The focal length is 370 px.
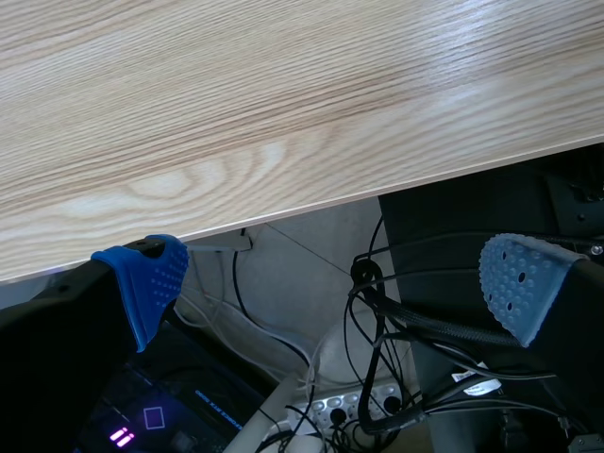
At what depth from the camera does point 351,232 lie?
92.3 centimetres

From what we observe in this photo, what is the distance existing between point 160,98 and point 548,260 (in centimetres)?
18.9

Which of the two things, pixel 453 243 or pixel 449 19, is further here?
pixel 453 243

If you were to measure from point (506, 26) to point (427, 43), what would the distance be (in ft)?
0.108

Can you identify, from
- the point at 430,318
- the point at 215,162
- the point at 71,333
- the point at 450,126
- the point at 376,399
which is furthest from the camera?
the point at 376,399

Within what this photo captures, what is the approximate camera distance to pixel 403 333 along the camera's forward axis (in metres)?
0.384

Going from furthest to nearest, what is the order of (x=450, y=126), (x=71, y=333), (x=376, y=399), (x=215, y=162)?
(x=376, y=399)
(x=215, y=162)
(x=450, y=126)
(x=71, y=333)

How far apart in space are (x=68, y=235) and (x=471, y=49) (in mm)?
224

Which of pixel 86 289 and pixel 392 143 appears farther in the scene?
pixel 392 143

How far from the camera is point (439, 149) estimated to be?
16.4cm

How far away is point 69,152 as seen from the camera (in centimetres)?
20.6

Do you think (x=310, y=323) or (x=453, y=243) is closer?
(x=453, y=243)

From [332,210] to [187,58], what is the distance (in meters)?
0.756

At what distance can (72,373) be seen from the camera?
7.1 cm

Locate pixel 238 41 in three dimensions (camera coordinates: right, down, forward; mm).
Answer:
(-33, -97, 186)

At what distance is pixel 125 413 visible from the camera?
0.767m

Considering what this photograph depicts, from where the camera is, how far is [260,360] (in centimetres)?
96.8

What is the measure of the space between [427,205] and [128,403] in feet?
2.403

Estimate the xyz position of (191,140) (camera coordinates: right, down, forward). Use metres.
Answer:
(-0.058, -0.048, 0.190)

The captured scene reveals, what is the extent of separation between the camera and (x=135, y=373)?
765mm

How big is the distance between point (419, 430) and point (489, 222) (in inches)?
28.42

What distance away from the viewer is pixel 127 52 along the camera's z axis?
7.89 inches

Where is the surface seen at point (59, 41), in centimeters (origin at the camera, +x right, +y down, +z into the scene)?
(-14.0, -11.0, 21.0)
